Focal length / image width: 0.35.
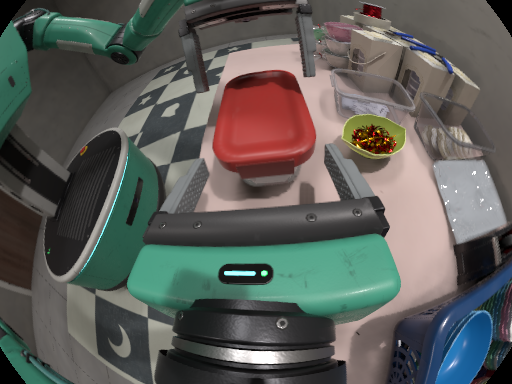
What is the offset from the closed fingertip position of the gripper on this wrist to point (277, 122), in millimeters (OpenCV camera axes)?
(14, -38, 5)

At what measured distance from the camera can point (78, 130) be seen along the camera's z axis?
4.400 ft

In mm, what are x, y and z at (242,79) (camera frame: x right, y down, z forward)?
(-19, -159, 221)

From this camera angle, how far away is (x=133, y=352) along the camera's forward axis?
352 mm

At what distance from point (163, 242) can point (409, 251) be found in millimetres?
227

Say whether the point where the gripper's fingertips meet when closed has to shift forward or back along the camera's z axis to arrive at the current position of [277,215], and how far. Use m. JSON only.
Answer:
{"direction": "back", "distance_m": 0.086}

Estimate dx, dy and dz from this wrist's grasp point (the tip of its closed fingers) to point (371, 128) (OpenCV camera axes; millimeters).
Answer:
(146, -54, 33)

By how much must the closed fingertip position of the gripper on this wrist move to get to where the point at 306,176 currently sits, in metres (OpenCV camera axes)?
(0.052, 0.012, 0.045)

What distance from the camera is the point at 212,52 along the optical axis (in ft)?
4.57

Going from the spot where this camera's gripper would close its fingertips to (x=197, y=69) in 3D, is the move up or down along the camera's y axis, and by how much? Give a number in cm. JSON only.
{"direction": "up", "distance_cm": 10.3}

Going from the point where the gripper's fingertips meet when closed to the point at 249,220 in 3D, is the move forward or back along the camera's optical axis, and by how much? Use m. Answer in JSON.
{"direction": "back", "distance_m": 0.086}

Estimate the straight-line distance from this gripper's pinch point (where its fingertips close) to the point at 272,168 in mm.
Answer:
14

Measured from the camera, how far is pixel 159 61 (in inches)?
62.42

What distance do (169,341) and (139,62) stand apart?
267.6cm

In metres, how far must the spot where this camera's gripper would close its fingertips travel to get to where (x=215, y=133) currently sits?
0.06

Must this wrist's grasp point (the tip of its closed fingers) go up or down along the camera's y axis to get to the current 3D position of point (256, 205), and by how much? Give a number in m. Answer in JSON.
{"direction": "down", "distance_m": 0.045}

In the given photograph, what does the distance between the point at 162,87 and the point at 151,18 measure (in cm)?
129.3

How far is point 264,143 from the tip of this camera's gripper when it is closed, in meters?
0.01

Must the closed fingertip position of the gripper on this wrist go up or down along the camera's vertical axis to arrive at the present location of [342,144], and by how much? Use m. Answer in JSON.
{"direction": "up", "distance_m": 0.034}

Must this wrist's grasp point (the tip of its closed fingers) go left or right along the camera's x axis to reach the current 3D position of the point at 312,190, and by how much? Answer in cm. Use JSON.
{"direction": "right", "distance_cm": 5.7}
